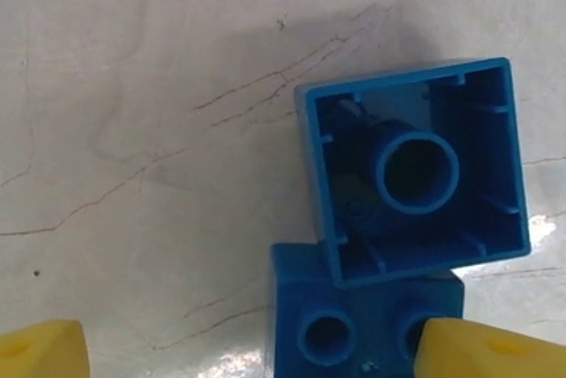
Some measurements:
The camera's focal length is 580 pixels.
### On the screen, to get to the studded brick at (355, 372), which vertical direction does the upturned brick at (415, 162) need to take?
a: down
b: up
a: down

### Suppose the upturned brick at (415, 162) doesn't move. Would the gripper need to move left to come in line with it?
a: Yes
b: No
b: No

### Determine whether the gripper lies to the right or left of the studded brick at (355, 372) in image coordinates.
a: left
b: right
a: left

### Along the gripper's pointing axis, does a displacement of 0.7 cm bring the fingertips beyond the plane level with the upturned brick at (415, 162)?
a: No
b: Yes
a: No

